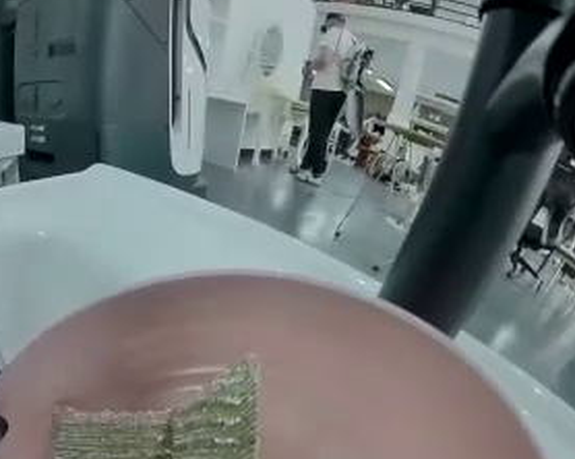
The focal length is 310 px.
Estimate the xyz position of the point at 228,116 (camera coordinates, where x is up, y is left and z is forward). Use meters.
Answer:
(0.923, 0.441, 2.564)

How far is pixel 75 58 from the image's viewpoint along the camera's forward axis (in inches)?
31.87

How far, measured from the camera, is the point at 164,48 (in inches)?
39.56

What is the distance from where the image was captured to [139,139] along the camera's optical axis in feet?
3.363

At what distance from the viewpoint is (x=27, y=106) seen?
0.874 metres

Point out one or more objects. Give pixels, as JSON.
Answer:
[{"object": "scrubber", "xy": [172, 433]}]

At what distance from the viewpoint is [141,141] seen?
1035 mm

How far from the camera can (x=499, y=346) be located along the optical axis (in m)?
1.303

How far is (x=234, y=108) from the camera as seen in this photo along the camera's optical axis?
252.8 cm

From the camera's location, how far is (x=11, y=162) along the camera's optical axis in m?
0.494

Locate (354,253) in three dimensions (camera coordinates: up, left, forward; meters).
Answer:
(-0.118, -0.359, 1.711)

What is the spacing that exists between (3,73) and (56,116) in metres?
0.512
